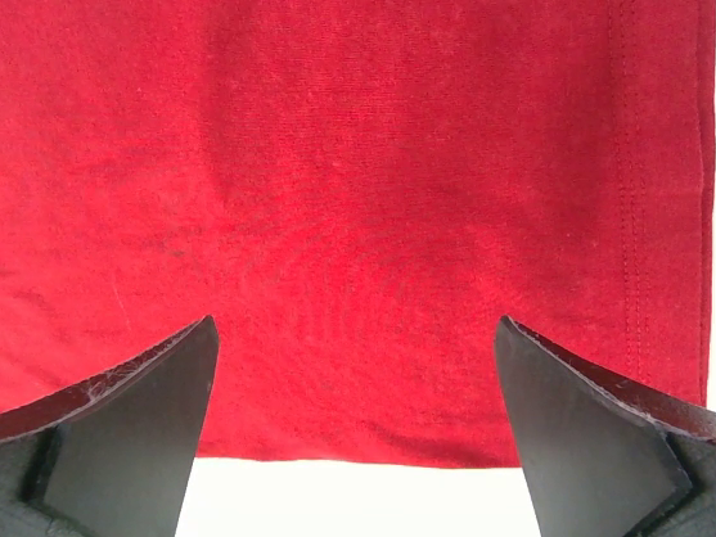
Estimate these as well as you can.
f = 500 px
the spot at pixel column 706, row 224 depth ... 17.3 cm
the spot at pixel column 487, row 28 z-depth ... 16.9 cm
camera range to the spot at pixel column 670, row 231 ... 17.6 cm
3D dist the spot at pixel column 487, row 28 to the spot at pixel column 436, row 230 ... 7.4 cm
